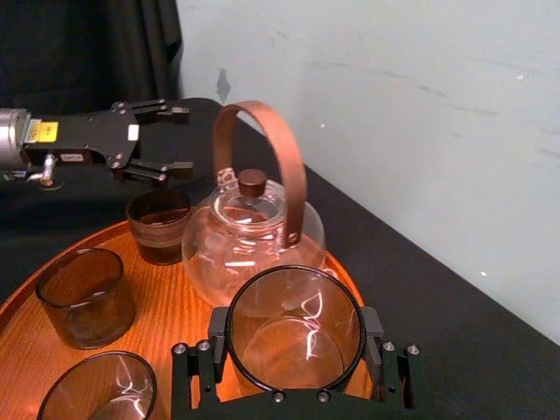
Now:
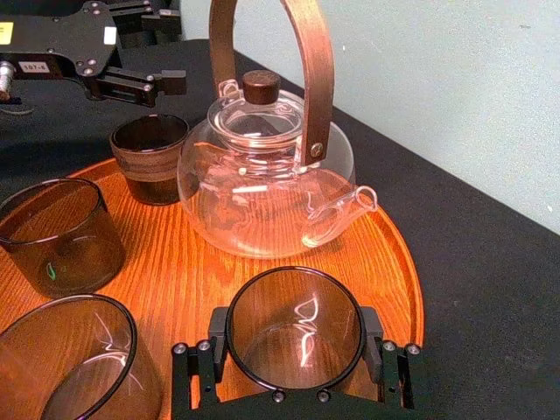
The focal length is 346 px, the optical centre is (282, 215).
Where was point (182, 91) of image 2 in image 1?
[188, 176]
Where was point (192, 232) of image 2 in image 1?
[191, 290]
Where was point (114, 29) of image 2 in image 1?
[136, 126]
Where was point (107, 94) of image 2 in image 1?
[128, 179]
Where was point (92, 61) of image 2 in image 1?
[119, 155]
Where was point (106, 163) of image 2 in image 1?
[118, 225]
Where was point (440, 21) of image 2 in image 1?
[397, 119]
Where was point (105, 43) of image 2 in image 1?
[129, 139]
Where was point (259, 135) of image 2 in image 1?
[249, 221]
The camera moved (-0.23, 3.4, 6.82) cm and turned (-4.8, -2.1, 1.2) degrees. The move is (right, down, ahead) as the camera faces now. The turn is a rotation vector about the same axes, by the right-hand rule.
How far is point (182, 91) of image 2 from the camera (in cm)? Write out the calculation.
Match in image 1: (188, 176)
Lens distortion: small
Without the rotation = (188, 176) rotated by (4.8, 2.1, -1.2) degrees = (199, 149)
Shift in y = 149 - 91 = 58 px
Pixels from centre = 149 - 215 = -66 px
Depth = (focal length * move down - pixels from centre * move ahead) / shift = (346 * 3.4 - (-66) * 6.82) / 58 = (1176.4 - (-450.12)) / 58 = 1626.52 / 58 = 28.0 cm
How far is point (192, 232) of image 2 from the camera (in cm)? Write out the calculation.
Match in image 1: (191, 290)
Lens distortion: small
Without the rotation = (191, 290) rotated by (4.8, 2.1, -1.2) degrees = (207, 261)
Shift in y = 261 - 232 = 29 px
Pixels from centre = 261 - 215 = 46 px
Depth = (focal length * move down - pixels from centre * move ahead) / shift = (346 * 3.4 - 46 * 6.82) / 29 = (1176.4 - 313.72) / 29 = 862.68 / 29 = 29.7 cm
